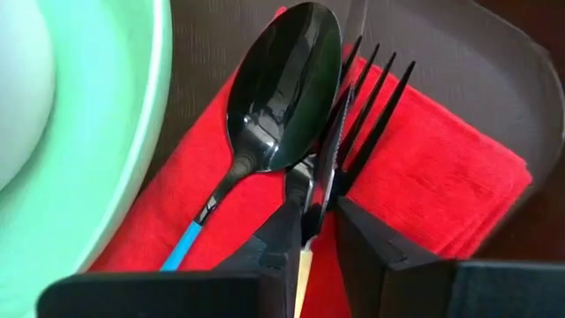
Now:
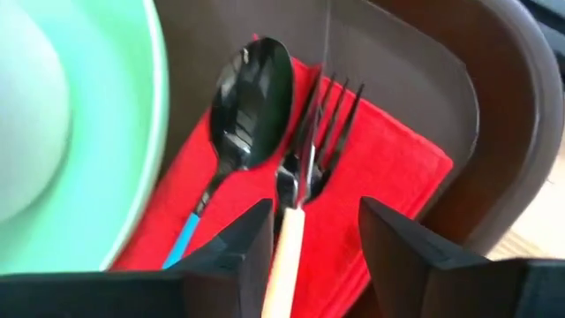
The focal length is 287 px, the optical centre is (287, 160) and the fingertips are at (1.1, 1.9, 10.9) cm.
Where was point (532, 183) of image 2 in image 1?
out of view
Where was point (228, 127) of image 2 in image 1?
[250, 114]
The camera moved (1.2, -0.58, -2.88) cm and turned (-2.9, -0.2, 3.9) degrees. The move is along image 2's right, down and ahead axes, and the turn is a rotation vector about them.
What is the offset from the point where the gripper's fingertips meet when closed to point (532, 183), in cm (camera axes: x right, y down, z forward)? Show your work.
Same point in image 1: out of view, so can't triangulate
Depth by eye ≈ 11.6 cm
Right of the camera = (x − centre x) × depth / focal length = (532 − 287) × 11.6 / 287 = 9.9 cm
Down from the camera = (y − centre y) × depth / focal length = (183 − 160) × 11.6 / 287 = 0.9 cm
From the fingertips = (right, down, depth) − fingertips = (9.9, 0.9, 11.6) − (1.1, 1.9, 10.9) = (8.8, -1.0, 0.7) cm
Between the fingers? no
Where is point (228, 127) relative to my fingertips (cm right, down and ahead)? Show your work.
Same point in image 1: (250, 114)
Lens distortion: small
Without the rotation = (250, 114) rotated by (2.9, 0.2, -3.9) degrees = (247, 102)
Parallax in y = 102 − 127 = -25 px
Pixels from centre = 102 − 160 = -58 px
Depth = (focal length × move down − pixels from centre × move ahead) / parallax = (287 × (-0.58) − (-58) × (-2.88)) / (-25) = (-166.46 − 167.04) / (-25) = -333.5 / (-25) = 13.3 cm
Right of the camera = (x − centre x) × depth / focal length = (228 − 287) × 13.3 / 287 = -2.7 cm
Down from the camera = (y − centre y) × depth / focal length = (127 − 160) × 13.3 / 287 = -1.5 cm
From the fingertips = (right, down, depth) − fingertips = (-2.7, -1.5, 13.3) − (1.1, 1.9, 10.9) = (-3.8, -3.4, 2.4) cm
Between the fingers? no
